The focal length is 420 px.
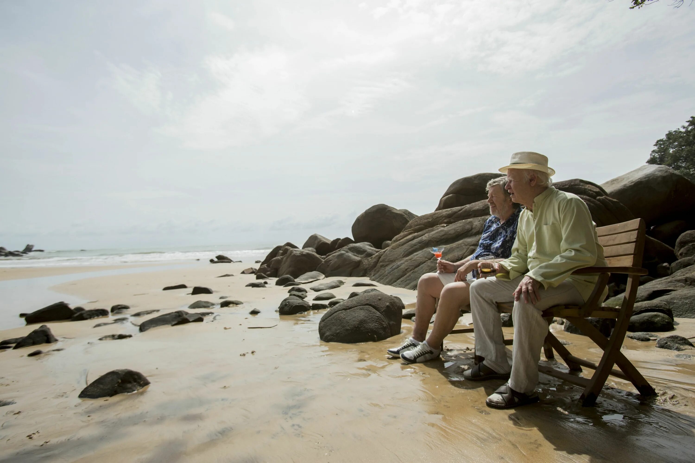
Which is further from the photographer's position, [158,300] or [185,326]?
[158,300]

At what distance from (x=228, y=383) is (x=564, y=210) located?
10.4 ft

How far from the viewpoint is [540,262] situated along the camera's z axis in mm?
3213

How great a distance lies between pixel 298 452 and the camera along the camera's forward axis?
2459 mm

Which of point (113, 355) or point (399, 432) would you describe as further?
point (113, 355)

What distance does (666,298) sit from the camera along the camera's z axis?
6.33 metres

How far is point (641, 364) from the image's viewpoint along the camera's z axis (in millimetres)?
3900

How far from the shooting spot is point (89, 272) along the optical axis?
22.2m

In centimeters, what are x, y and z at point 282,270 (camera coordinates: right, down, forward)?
(-255, 153, 1628)

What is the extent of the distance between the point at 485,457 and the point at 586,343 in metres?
3.23

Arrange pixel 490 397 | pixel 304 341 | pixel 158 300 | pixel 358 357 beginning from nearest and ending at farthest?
pixel 490 397 < pixel 358 357 < pixel 304 341 < pixel 158 300

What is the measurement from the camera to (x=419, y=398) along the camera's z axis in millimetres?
3246

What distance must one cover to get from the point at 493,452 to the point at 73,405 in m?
3.23

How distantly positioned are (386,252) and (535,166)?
9.45m

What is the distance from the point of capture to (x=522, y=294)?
3006 millimetres

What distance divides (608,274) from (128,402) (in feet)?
12.6

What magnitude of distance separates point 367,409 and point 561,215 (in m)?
2.04

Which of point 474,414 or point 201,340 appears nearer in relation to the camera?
point 474,414

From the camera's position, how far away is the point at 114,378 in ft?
12.0

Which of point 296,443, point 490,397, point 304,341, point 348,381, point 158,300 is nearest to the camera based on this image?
point 296,443

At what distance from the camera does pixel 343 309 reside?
5.68 m

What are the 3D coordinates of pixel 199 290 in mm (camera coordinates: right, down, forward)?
(-3905, 1549, 10961)

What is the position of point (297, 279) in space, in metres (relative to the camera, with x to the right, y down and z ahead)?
(-1.70, 1.63, 14.19)
